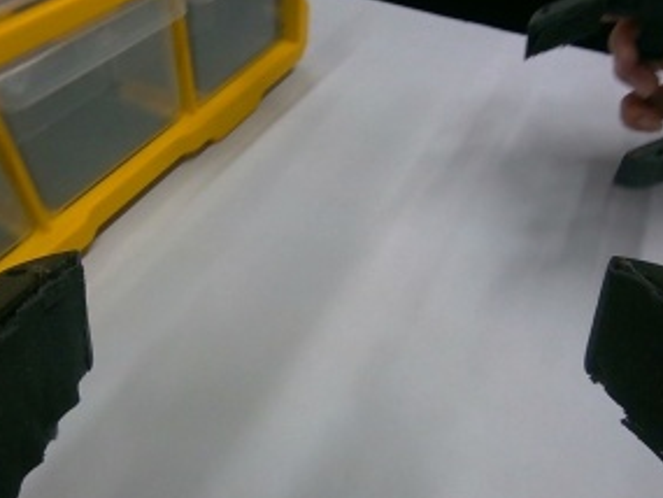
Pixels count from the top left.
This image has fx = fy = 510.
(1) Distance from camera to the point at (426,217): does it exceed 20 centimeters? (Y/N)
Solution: Y
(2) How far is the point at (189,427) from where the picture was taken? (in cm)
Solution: About 20.6 centimeters
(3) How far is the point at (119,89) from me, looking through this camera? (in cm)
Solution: About 25.5 centimeters
